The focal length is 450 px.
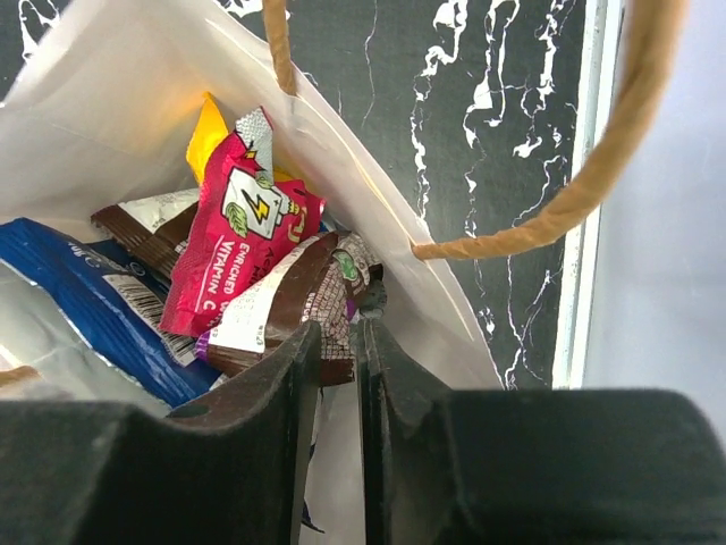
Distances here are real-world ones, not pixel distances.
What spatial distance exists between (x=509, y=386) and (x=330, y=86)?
9.96 inches

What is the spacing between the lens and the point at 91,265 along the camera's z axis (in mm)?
151

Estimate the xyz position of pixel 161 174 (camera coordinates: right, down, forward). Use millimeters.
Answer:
(-95, -48, 209)

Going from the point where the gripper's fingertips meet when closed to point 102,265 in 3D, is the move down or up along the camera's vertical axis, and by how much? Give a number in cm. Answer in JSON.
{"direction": "up", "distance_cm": 2.1}

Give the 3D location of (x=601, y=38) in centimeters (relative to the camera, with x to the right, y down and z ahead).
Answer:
(18.2, -18.3, 33.8)

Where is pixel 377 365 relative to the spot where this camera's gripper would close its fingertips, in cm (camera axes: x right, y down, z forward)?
(1.1, 0.3, -4.7)

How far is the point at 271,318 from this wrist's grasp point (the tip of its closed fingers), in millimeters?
24

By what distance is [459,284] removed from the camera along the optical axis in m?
0.326

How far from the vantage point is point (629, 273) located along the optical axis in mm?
334

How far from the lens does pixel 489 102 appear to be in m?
0.318

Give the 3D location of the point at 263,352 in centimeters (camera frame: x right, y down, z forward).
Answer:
(-3.3, 2.5, 14.9)

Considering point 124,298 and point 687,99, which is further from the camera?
point 687,99

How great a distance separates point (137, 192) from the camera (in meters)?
0.208

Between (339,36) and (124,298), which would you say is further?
(339,36)

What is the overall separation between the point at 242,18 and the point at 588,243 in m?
0.300

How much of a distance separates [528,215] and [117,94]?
273 mm

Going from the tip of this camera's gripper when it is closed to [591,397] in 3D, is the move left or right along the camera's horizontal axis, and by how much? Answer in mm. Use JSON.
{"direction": "right", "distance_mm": 26}

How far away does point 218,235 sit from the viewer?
0.540 ft

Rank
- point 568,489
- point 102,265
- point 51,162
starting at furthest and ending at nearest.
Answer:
point 102,265, point 51,162, point 568,489

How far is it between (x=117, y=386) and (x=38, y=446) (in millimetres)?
124

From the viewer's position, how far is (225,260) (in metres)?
0.166

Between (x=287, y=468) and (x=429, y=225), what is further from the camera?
(x=429, y=225)

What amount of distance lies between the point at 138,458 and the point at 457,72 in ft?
1.087

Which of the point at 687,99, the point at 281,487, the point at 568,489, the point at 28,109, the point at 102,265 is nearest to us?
the point at 568,489

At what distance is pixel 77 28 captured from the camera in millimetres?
106

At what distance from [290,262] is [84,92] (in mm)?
84

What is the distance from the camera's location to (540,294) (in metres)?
0.332
